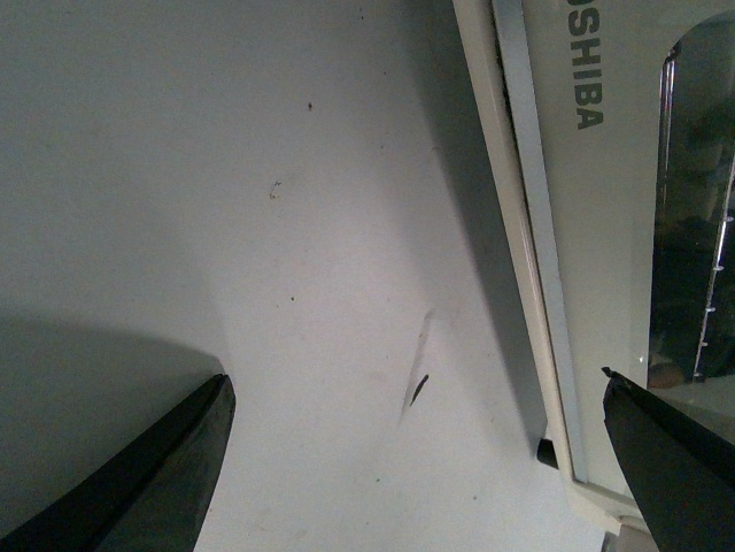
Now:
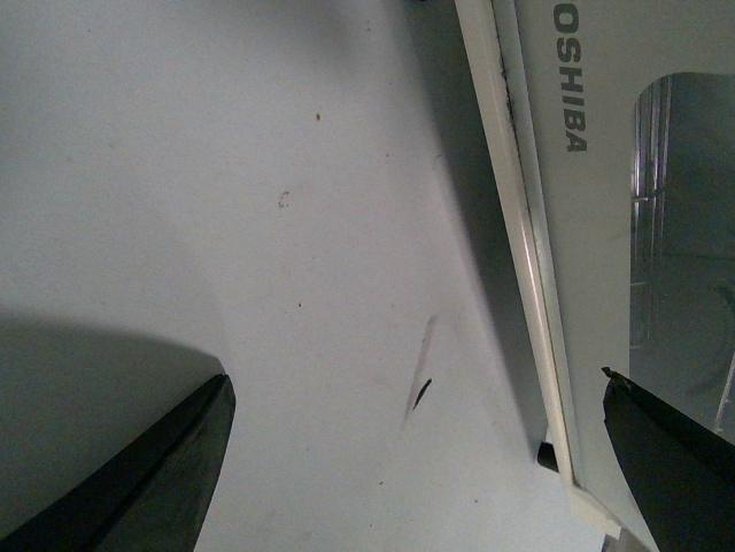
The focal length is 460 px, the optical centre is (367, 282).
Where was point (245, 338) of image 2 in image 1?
[236, 332]
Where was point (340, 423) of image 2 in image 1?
[335, 420]
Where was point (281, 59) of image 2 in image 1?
[272, 46]
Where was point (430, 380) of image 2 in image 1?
[427, 375]
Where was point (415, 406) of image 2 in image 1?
[412, 402]
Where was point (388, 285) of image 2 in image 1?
[384, 279]
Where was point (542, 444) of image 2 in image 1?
[541, 441]
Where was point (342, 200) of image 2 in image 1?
[336, 192]
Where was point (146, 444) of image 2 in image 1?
on the gripper
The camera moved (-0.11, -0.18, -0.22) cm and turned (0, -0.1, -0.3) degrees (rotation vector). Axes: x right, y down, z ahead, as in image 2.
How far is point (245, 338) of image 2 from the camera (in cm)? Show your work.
Same point in image 1: (236, 332)
Lens distortion: small
Corrected for the turn = (236, 332) rotated by (0, 0.1, 0.3) degrees = (237, 331)
Shift in x = 237 − 245 = -8 px, too small to triangulate
Estimated depth ≈ 10.4 cm
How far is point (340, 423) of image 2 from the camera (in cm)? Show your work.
Same point in image 1: (335, 420)
Lens distortion: small
Corrected for the turn = (335, 420) rotated by (0, 0.1, 0.3) degrees = (335, 420)
Shift in x = 335 − 340 = -5 px, too small to triangulate
Estimated depth ≈ 13.7 cm
